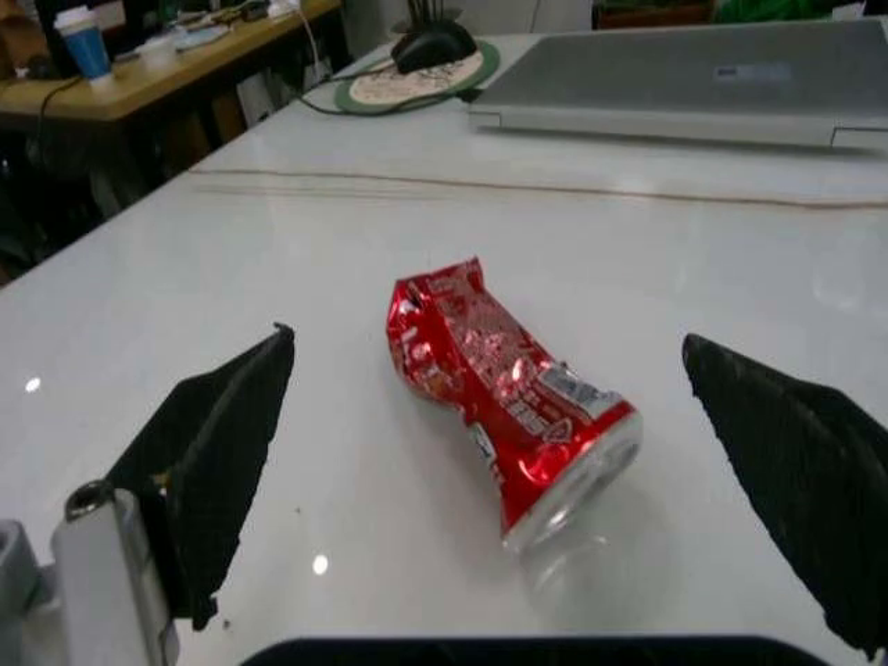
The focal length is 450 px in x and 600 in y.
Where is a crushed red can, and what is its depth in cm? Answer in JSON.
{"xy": [557, 437], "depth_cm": 13.2}
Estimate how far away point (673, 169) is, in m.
0.314
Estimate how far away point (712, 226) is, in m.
0.267
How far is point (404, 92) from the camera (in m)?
0.530
